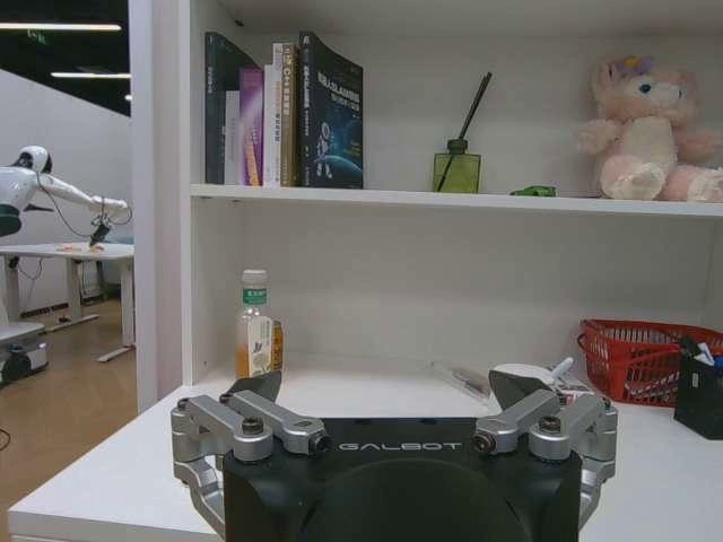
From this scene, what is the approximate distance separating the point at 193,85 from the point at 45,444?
202.3 cm

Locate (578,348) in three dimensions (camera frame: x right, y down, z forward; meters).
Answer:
(0.452, 0.147, 0.929)

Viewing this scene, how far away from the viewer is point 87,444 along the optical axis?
200.8cm

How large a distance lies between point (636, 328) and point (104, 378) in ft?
9.668

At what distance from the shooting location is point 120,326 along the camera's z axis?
13.233ft

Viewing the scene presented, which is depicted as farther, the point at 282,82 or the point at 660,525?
the point at 282,82

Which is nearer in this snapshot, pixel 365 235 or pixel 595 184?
pixel 595 184

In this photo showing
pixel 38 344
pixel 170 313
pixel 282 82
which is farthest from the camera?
pixel 38 344

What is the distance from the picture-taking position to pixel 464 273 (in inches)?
36.74

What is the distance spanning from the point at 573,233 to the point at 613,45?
14.30 inches

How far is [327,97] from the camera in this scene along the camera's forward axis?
0.788 metres

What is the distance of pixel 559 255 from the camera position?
90.8cm

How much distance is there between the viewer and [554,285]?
91.7cm

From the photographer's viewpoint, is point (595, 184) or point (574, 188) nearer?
point (595, 184)

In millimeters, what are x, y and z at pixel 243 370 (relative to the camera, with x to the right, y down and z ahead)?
(-208, 162, 777)

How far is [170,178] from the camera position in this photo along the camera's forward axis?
3.249 feet

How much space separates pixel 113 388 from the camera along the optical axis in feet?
8.666

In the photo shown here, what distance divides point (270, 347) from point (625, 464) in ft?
1.831

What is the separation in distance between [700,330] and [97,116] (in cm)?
568.4

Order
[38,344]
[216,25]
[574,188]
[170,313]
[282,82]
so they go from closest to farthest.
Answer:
[282,82] → [216,25] → [574,188] → [170,313] → [38,344]

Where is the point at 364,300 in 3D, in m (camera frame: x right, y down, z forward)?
(0.003, 0.049, 0.964)

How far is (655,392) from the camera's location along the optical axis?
762 millimetres

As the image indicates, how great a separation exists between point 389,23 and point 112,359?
3155 mm
